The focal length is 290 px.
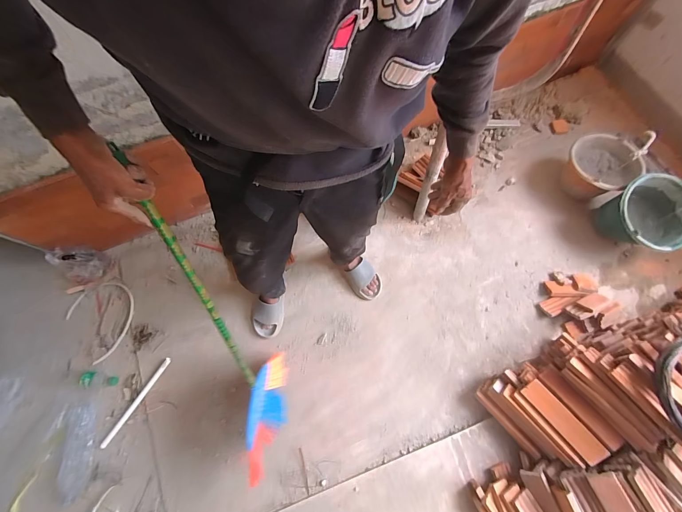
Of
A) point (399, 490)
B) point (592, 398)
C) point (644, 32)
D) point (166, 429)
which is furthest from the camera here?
point (644, 32)

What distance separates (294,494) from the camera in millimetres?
964

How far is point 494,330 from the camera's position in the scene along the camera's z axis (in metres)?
1.09

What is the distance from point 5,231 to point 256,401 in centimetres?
99.7

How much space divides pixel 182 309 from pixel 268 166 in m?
1.05

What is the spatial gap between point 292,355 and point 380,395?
0.35 metres

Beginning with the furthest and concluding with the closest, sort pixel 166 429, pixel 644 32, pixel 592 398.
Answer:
pixel 644 32 → pixel 166 429 → pixel 592 398

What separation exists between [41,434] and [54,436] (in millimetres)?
62

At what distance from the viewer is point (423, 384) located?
1.05 meters

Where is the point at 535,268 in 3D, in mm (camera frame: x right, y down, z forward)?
(760, 48, 1152)

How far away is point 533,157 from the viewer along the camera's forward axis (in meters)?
1.29

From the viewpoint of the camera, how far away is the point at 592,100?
129.4 cm

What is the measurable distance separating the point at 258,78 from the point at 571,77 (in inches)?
69.14

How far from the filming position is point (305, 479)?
3.205 ft

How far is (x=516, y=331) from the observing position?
1.08 meters

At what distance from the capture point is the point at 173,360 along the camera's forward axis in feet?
3.70

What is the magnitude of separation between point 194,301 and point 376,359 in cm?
76.7

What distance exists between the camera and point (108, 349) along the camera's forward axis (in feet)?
3.77

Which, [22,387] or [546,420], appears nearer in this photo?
[546,420]

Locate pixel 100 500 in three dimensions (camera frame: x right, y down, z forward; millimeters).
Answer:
(-802, 817, 982)

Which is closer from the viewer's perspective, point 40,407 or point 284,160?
point 284,160

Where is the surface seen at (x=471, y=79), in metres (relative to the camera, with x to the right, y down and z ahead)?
(0.175, -0.237, 0.395)

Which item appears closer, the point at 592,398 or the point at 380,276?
the point at 592,398
